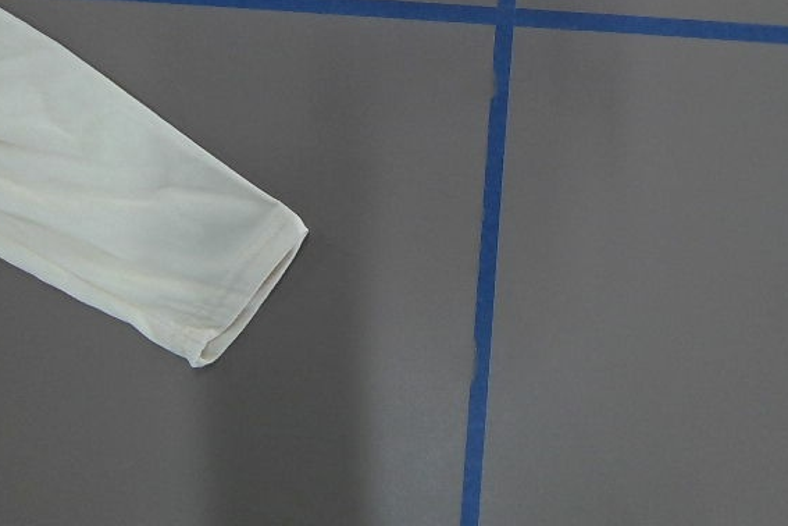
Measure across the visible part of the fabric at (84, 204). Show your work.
Physical span ≈ 11.0 cm
Edge pixels: (35, 275), (150, 111)
Apparent span = √((150 − 35)² + (275 − 111)²) = 200 px
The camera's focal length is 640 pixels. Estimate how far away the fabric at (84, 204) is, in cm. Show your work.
Depth = focal length × physical span / apparent span = 640 × 11.0 / 200 = 35.2 cm
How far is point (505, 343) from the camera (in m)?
0.359
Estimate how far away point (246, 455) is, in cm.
35.9
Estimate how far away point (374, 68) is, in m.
0.360
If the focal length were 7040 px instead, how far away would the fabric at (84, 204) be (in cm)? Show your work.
Depth = focal length × physical span / apparent span = 7040 × 11.0 / 200 = 387.2 cm
